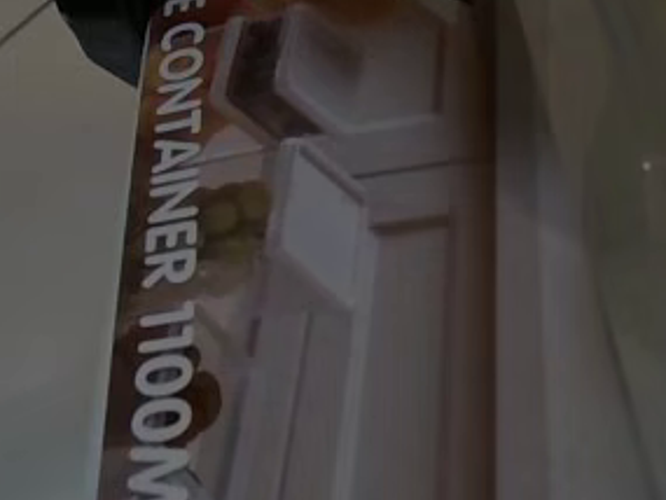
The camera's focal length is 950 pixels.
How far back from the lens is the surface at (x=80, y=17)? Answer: The range from the camera to the surface at (x=80, y=17) is 9.0cm.
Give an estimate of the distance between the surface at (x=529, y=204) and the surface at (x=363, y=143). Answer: The real-world distance between the surface at (x=529, y=204) and the surface at (x=363, y=143) is approximately 1.5cm.
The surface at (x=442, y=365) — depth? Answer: The estimated depth of the surface at (x=442, y=365) from the camera is 7.6cm.
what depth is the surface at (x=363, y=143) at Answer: The camera sees the surface at (x=363, y=143) at a depth of 8.3cm.
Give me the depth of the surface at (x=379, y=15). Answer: The distance between the lens and the surface at (x=379, y=15) is 8.9cm.
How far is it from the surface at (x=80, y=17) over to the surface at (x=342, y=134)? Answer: Straight-line distance, the surface at (x=80, y=17) to the surface at (x=342, y=134): 2.9cm.
